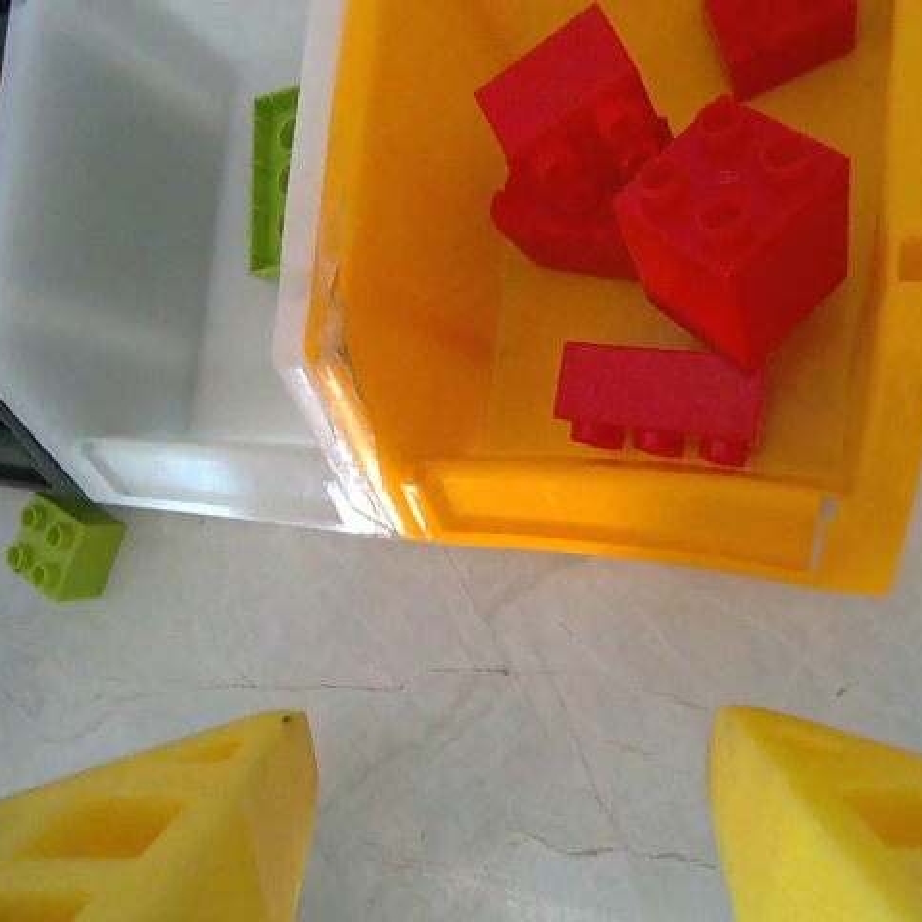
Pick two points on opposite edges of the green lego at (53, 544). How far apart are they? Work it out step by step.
Physical size ≈ 3.6 cm
Edge pixels: (19, 531), (110, 566)
Apparent size = √((110 − 19)² + (566 − 531)²) = 97 px
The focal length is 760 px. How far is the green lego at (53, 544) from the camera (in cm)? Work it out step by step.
Depth = focal length × physical size ÷ apparent size = 760 × 3.6 ÷ 97 = 28.2 cm
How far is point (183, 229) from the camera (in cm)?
26.8
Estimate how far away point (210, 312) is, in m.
0.279
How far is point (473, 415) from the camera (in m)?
0.217
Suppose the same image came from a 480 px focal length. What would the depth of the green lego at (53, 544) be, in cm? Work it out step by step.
Depth = focal length × physical size ÷ apparent size = 480 × 3.6 ÷ 97 = 17.8 cm
